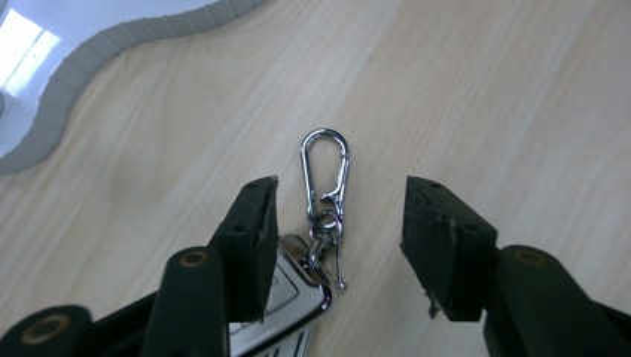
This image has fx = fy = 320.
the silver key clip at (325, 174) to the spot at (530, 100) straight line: 10.2 cm
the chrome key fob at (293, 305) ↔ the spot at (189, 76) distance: 11.7 cm
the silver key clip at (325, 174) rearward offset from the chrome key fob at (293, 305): 3.0 cm
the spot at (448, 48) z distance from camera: 15.4 cm
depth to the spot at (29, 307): 14.7 cm
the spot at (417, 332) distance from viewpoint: 13.9 cm
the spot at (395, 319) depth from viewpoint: 14.0 cm
